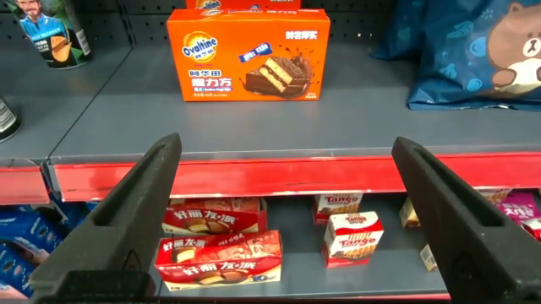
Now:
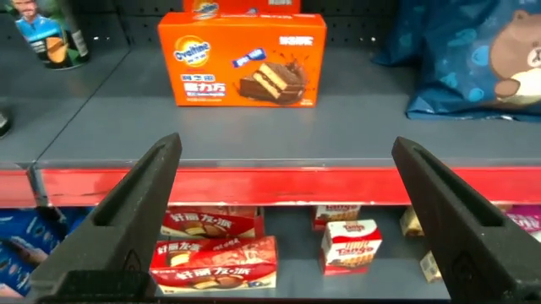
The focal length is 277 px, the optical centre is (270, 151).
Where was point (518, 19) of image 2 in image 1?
[513, 11]
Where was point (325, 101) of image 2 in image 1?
[328, 95]
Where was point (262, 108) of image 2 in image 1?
[268, 102]
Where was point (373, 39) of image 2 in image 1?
[370, 34]
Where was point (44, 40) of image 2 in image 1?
[48, 39]
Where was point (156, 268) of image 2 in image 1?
[162, 265]
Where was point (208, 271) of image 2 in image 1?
[214, 266]
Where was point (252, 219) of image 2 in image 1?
[255, 214]
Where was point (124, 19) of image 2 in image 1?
[126, 18]
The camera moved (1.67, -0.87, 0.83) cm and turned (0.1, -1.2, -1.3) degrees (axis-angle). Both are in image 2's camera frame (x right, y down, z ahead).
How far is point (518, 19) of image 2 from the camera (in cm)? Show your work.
Same point in image 1: (513, 11)
Lens distortion: small
With the camera's turn undone = (513, 11) rotated by (-0.1, 1.2, 1.3) degrees = (526, 15)
Shift in x = 526 - 518 = 8 px, too small to triangulate
Depth ≈ 29.5 cm
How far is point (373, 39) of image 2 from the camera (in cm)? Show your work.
Same point in image 1: (370, 34)
Lens distortion: small
With the camera's turn undone = (370, 34) rotated by (-0.1, 1.2, 1.3) degrees = (379, 36)
Shift in x = 379 - 373 = 6 px, too small to triangulate
Depth ≈ 52.4 cm
